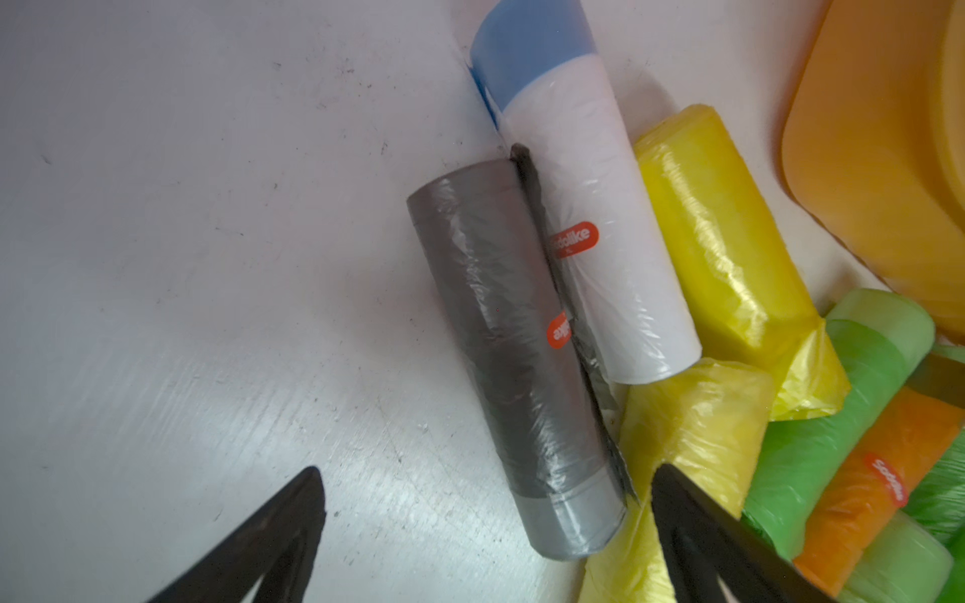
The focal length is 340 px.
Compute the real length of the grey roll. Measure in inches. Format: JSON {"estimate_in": 5.7}
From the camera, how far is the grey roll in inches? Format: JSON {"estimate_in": 4.6}
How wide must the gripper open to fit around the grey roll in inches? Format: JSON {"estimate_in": 1.6}
